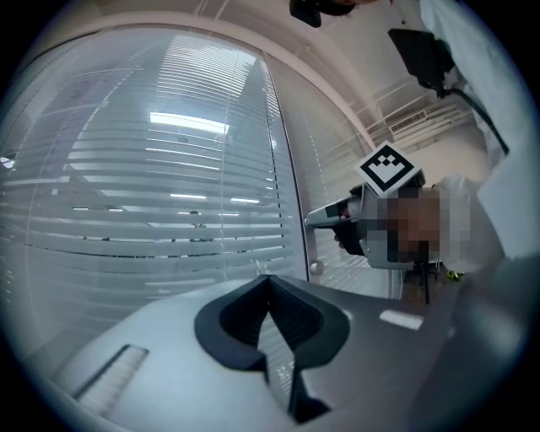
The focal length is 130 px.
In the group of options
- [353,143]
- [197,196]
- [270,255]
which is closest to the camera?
[197,196]

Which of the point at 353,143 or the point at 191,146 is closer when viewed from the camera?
the point at 191,146

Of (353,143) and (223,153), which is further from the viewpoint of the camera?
(353,143)

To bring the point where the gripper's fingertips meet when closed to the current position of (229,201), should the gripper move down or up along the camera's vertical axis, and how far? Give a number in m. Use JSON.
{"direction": "up", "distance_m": 0.074}

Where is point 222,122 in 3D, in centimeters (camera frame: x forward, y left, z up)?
(20.1, 8.7, 17.5)

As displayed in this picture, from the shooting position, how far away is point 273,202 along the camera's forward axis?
224 mm

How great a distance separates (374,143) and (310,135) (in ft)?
9.29

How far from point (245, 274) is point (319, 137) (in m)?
0.48

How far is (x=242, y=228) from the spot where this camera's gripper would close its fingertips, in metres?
0.09

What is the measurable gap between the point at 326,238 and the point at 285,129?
295 mm

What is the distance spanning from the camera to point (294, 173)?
270mm

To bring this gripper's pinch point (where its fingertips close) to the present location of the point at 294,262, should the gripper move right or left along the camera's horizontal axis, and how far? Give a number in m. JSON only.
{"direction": "right", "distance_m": 0.038}

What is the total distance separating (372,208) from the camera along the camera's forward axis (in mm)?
122

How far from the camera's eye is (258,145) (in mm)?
236

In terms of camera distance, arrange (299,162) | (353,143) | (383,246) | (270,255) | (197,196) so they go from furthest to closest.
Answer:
(353,143)
(299,162)
(270,255)
(197,196)
(383,246)

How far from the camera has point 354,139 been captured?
2.504ft

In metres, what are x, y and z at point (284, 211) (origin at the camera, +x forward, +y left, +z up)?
(0.234, -0.030, 0.007)

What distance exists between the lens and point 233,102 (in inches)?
8.90

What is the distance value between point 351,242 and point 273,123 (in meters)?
0.32

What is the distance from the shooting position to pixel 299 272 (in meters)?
0.22

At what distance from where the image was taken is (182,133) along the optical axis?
0.520 feet

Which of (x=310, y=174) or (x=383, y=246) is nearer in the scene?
(x=383, y=246)

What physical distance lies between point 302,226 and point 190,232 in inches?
7.67

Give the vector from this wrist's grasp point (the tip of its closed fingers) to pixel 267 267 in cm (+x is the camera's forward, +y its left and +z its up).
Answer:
(8.0, 1.0, -2.8)

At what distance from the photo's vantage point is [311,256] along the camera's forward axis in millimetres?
240

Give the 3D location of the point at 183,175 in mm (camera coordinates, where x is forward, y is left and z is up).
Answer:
(152, 117, 55)
